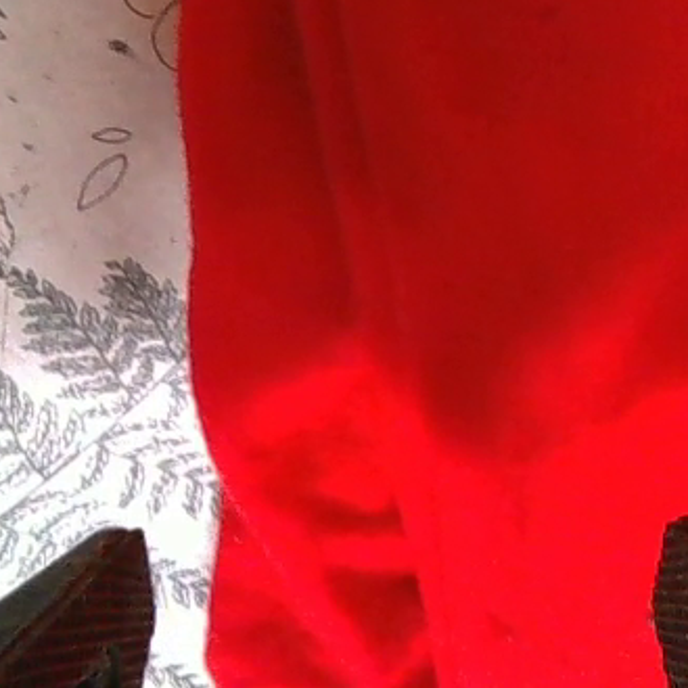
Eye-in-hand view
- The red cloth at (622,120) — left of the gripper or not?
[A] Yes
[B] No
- B
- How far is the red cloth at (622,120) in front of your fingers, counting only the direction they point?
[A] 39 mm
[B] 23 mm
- B
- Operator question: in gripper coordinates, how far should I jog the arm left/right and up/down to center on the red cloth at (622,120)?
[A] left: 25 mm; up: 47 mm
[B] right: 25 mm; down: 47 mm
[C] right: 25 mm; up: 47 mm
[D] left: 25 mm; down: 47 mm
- C
